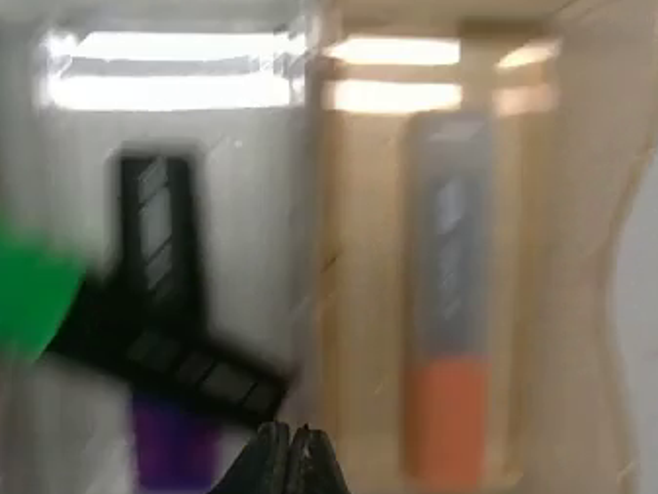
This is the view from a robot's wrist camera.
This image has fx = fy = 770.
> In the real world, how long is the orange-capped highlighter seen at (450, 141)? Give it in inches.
approx. 4.6 inches
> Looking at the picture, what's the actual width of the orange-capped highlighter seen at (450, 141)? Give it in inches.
approx. 0.9 inches
